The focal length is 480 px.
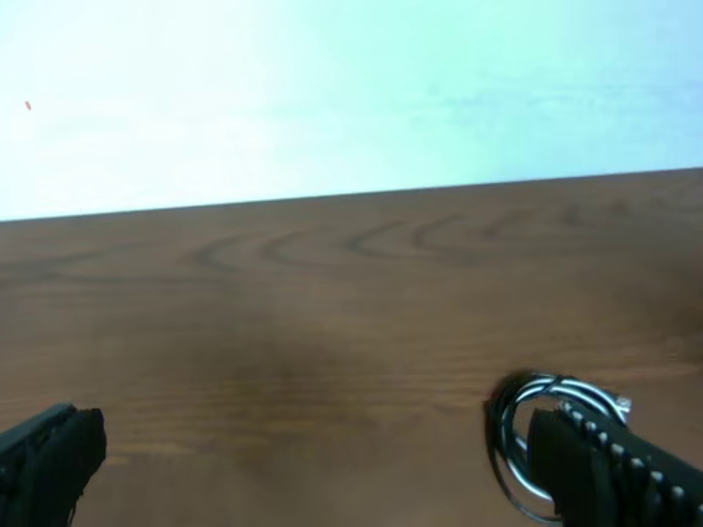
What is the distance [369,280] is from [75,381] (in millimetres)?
350

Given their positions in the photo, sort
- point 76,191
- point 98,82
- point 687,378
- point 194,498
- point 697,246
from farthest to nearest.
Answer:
point 697,246, point 76,191, point 687,378, point 98,82, point 194,498

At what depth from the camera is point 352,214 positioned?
0.681 m

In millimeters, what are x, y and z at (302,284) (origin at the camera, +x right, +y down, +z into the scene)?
(-62, 26, 588)

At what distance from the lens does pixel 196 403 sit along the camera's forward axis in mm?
474

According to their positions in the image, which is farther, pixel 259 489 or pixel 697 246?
pixel 697 246

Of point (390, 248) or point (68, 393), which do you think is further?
point (390, 248)

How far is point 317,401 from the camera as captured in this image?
0.489m

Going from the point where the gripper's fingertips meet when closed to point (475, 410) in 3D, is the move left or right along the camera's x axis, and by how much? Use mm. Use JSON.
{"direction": "right", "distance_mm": 134}

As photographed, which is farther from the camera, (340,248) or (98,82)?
(340,248)

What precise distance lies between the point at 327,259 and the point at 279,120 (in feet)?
0.612

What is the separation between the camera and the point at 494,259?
2.125ft

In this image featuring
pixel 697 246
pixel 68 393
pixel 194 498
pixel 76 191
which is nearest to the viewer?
pixel 194 498

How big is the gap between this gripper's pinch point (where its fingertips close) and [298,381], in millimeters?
421

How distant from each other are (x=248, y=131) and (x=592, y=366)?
0.494 meters

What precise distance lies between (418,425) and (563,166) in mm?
499

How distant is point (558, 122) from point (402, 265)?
1.037 feet

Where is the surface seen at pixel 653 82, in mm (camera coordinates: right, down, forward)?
(419, -252, 686)

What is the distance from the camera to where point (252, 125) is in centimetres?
59.2

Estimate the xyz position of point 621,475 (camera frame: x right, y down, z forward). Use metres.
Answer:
(0.040, 0.031, 0.072)

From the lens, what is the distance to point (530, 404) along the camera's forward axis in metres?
0.512

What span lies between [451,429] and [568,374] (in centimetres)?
15.7

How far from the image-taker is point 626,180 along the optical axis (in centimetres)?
79.2

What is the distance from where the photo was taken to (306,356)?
0.523 m

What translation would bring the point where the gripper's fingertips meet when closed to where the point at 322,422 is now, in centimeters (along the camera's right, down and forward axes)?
(-2.2, 12.5, 38.0)

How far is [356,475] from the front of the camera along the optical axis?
1.462 ft

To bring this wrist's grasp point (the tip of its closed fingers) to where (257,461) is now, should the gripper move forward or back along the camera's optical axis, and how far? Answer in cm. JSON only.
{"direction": "forward", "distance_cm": 34.8}
